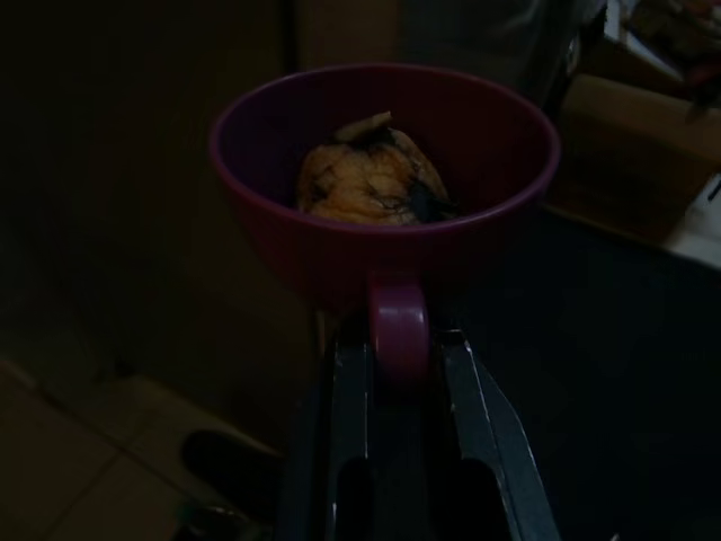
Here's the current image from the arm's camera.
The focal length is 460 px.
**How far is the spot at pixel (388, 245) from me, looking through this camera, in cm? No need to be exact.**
9 cm

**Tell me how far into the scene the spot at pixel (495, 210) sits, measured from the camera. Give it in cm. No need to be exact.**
9 cm

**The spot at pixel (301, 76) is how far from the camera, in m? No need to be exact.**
0.15 m

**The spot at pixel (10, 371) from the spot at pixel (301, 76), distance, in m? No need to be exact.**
1.10 m

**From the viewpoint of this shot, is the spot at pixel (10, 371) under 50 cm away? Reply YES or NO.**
NO

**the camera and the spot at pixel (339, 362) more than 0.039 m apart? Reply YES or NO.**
YES

